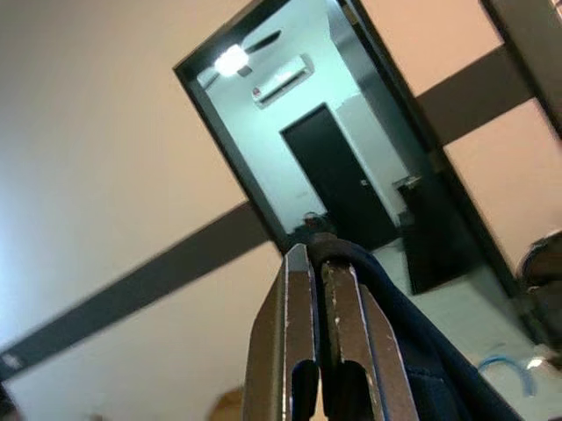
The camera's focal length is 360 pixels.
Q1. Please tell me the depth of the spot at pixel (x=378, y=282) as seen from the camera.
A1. 3.4 inches

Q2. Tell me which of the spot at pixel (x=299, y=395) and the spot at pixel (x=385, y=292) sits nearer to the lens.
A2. the spot at pixel (x=299, y=395)

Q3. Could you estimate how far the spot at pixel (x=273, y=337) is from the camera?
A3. 2.8 inches

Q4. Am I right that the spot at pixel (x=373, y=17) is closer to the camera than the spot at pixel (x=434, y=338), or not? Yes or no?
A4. no

